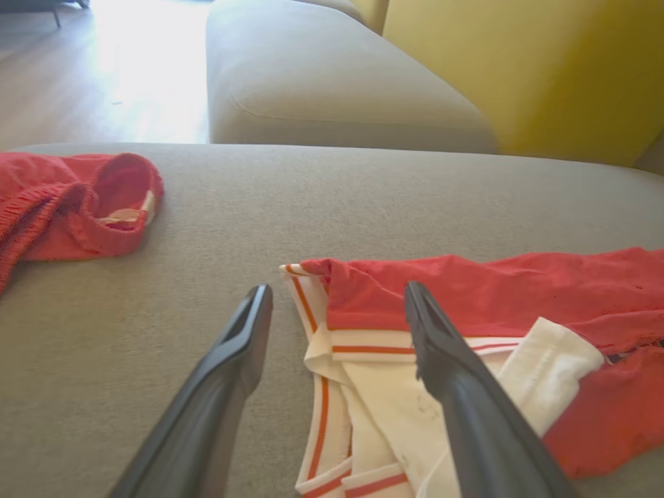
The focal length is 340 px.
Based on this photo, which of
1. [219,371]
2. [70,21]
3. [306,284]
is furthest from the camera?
[70,21]

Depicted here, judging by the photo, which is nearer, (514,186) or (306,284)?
(306,284)

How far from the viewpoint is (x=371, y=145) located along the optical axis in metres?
0.62

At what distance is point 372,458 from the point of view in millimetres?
163

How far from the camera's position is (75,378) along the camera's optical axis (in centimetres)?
17.8

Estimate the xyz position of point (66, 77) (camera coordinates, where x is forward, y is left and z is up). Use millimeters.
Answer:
(1261, 1040, 669)

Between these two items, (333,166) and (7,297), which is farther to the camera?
(333,166)

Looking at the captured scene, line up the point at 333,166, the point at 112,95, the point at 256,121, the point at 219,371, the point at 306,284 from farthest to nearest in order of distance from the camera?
1. the point at 112,95
2. the point at 256,121
3. the point at 333,166
4. the point at 306,284
5. the point at 219,371

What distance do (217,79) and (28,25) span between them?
6.073ft

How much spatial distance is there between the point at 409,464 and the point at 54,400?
7.05 inches

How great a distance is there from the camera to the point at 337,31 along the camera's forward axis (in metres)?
1.00

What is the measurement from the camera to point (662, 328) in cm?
24.1

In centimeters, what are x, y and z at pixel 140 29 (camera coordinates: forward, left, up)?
(185.0, 109.4, 125.6)

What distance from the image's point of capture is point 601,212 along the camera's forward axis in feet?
1.30

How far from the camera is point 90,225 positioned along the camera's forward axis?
0.22 meters

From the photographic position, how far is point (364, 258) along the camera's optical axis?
0.27 metres

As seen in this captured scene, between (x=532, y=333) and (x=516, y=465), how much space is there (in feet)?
0.51

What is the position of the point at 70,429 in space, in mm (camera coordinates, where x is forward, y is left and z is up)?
(162, 127, -88)

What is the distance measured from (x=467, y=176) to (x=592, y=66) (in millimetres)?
407

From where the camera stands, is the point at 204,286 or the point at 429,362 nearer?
the point at 429,362

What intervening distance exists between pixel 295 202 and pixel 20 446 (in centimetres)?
23.9

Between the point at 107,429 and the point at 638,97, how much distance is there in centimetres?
88.7

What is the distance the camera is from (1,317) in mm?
195
